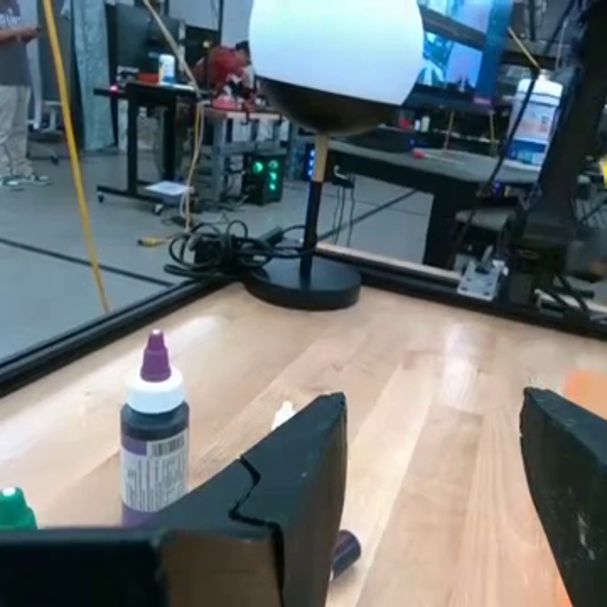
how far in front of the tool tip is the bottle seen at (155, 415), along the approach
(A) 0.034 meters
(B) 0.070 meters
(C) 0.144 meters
(C)
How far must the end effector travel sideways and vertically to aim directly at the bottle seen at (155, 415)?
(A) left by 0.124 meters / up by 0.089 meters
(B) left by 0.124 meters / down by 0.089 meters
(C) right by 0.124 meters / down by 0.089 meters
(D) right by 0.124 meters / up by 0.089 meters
(B)
